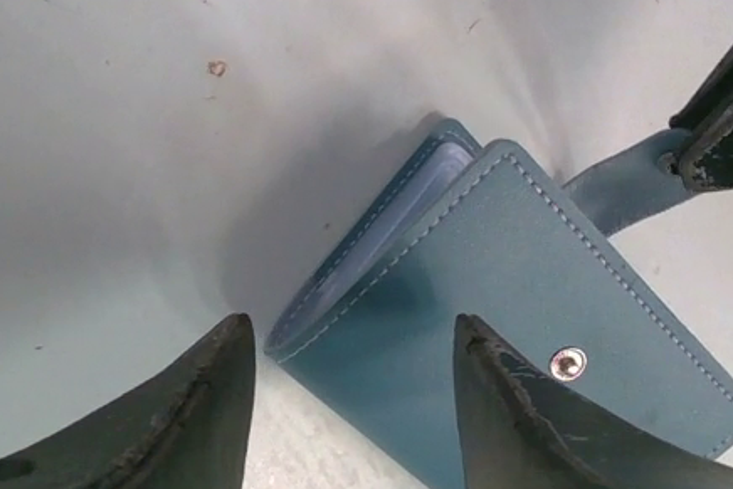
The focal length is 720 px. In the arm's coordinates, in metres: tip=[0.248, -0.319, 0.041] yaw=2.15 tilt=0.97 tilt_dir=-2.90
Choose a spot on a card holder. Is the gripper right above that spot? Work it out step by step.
Card holder: at (501, 256)
Spot straight below the gripper: (335, 328)
Gap right in the picture ≈ 0.033 m
Gap up in the picture ≈ 0.016 m
Picture right, in the arm's axes = (cos(yaw), sin(yaw)) = (cos(2.15), sin(2.15)) = (-0.547, 0.837)
Picture up, in the arm's axes = (-sin(yaw), cos(yaw)) = (-0.837, -0.547)
Move = gap right * picture right + gap up * picture up = 0.033 * (-0.547, 0.837) + 0.016 * (-0.837, -0.547) = (-0.031, 0.019) m
Target = tip + move = (0.248, -0.319) + (-0.031, 0.019) = (0.217, -0.300) m
Length of the move = sqrt((-0.031)^2 + 0.019^2) = 0.036 m
Lined up (within 0.02 m)? 0.036 >= 0.02, so no
